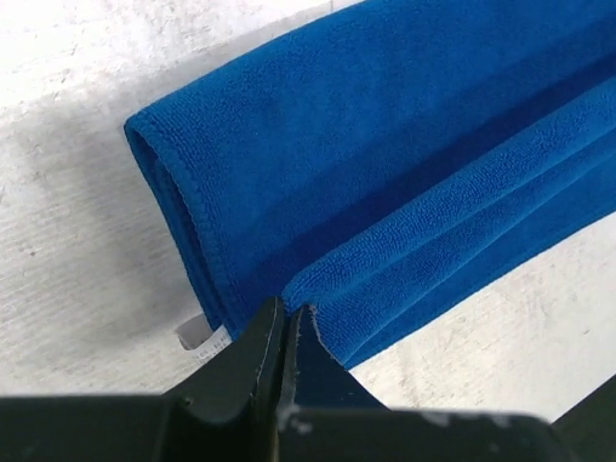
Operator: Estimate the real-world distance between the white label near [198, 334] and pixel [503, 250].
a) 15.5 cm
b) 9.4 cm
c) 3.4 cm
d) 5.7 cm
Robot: a)
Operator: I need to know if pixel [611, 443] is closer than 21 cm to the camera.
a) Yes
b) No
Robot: b)
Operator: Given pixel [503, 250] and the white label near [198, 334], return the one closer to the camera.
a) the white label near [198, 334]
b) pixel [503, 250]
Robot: a)
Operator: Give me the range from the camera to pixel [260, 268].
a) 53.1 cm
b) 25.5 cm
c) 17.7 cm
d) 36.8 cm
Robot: c)
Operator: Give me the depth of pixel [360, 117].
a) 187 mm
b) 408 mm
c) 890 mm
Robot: a)
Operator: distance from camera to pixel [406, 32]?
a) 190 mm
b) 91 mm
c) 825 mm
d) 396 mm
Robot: a)
